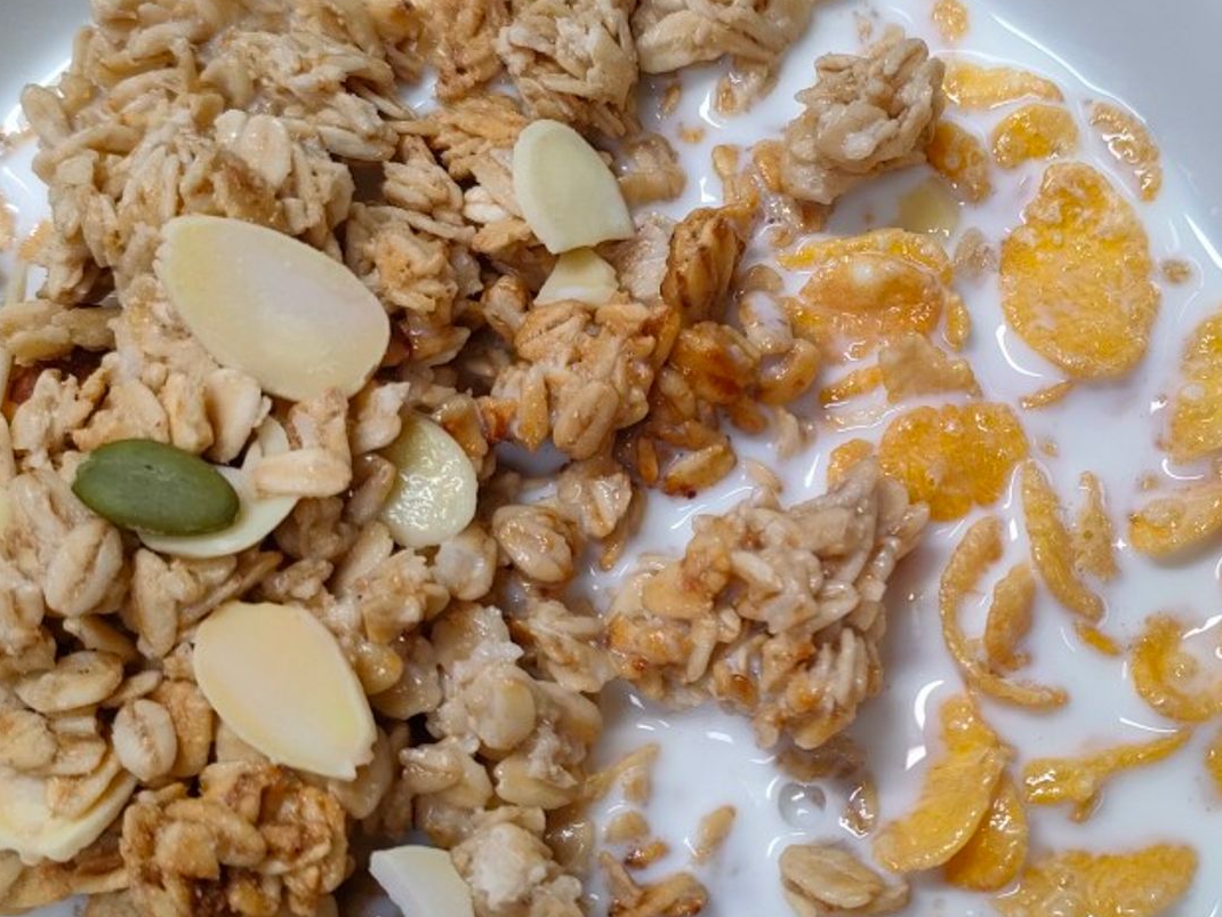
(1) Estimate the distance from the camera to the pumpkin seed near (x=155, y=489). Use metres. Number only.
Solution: 0.173
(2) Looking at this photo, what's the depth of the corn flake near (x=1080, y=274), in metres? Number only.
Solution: 0.198
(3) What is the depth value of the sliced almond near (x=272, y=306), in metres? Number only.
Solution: 0.182
